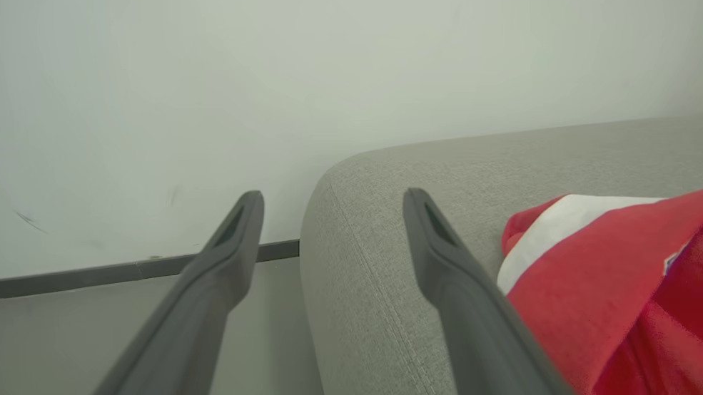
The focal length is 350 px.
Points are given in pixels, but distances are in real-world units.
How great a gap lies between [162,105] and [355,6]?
0.36 meters

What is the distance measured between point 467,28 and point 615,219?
54.8 cm

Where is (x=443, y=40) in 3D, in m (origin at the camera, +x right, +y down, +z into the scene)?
(0.160, -0.278, 0.655)

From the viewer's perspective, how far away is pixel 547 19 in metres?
0.68

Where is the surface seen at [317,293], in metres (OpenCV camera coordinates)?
(-0.041, 0.114, 0.413)

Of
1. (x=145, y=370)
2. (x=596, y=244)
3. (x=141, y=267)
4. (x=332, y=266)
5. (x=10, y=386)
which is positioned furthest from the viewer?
(x=141, y=267)

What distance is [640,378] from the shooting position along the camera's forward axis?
166 millimetres

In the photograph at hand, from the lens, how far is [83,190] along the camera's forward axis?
61.7cm

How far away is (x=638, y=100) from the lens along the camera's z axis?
83.9cm

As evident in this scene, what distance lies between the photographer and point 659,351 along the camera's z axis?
6.16 inches

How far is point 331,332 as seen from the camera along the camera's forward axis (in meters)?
0.36

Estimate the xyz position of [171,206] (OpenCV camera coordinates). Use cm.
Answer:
(-36.7, 1.7, 68.4)

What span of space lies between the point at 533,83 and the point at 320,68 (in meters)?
0.43

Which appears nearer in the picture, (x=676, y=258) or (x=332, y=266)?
(x=676, y=258)

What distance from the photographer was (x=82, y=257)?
26.90 inches

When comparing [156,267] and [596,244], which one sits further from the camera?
[156,267]

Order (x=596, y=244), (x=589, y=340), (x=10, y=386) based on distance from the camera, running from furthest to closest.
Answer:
1. (x=10, y=386)
2. (x=596, y=244)
3. (x=589, y=340)

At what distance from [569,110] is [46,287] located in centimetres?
119.4

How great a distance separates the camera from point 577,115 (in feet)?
2.67

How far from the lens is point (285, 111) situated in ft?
2.12

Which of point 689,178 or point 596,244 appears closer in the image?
point 596,244

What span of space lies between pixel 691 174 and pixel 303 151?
550 mm

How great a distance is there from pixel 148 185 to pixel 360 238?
0.50 meters
